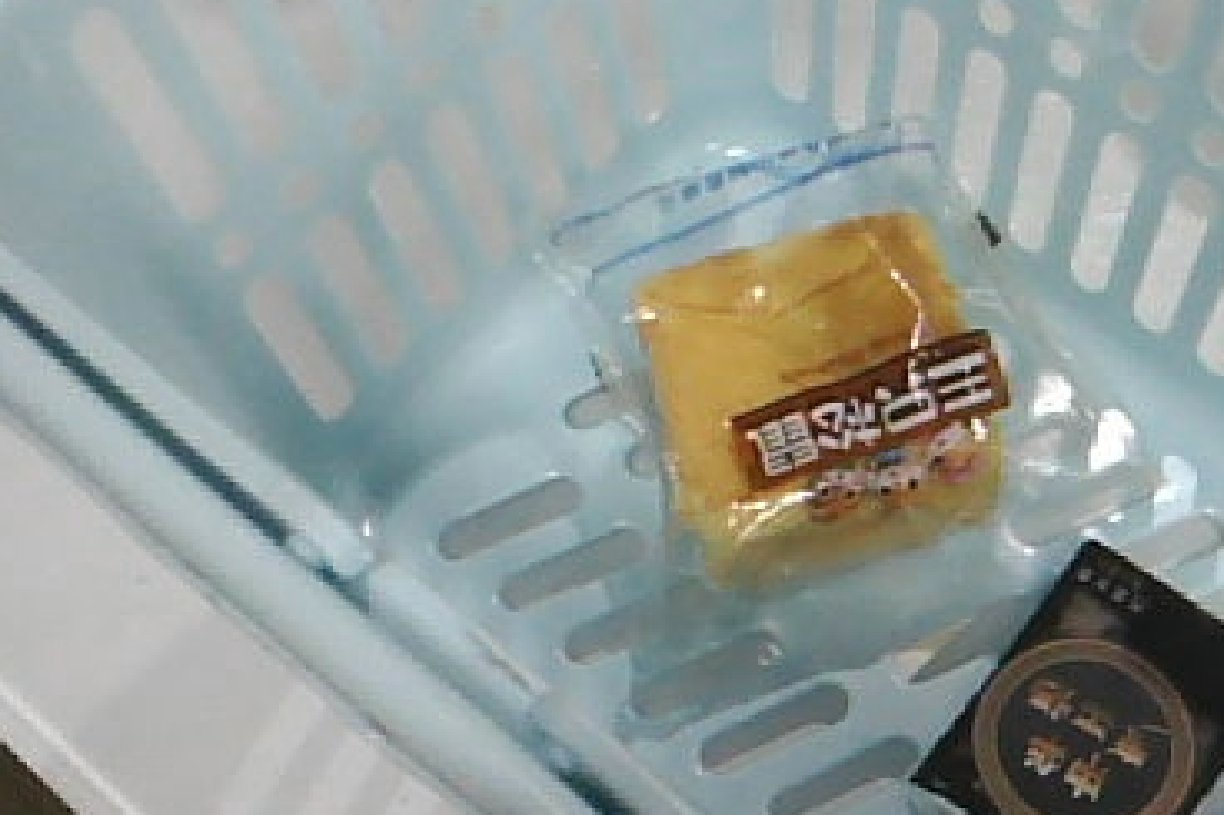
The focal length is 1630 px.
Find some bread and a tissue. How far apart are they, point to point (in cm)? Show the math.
Bread: at (813, 404), depth ≈ 36.9 cm
Tissue: at (1102, 746), depth ≈ 35.9 cm
Offset across the image ≈ 9.9 cm
Depth offset = 36.9 - 35.9 = 1.0 cm
Distance = √(offset across the image² + depth offset²) = √(9.9² + 1.0²) = 10.0 cm
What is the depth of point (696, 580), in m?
0.41
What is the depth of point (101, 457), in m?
0.22
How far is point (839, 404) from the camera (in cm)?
36.9
